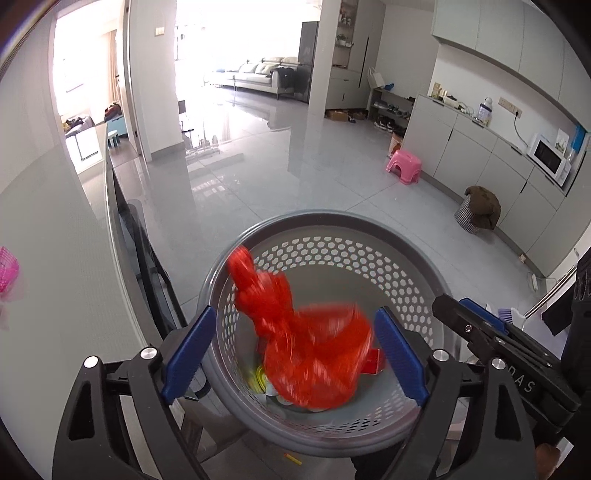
Looking through the camera, the point at 395,352 is about 0.3 ft away.
Comparing how far the point at 235,82 and the point at 332,184 are from the camera, the nearer is the point at 332,184.
Relative to the camera, the point at 472,153 sits at a depth of 4.7 ft.
The point at 129,322 is at a depth of 0.5 ft.
Seen from the camera, the point at 392,104 lies further off than the point at 484,244 by about 5.2 ft.
The Euclidean distance from the point at 472,153 to the point at 484,244 measures 2.7 ft.
As the crow flies, the point at 129,322 to the point at 235,82 is 19.0 ft.
